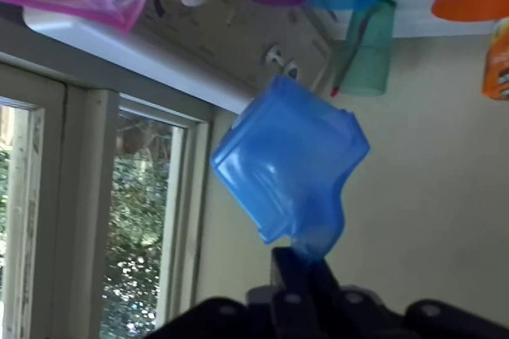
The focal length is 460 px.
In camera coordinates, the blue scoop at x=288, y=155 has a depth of 154 mm.
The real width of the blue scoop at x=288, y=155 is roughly 44 mm.
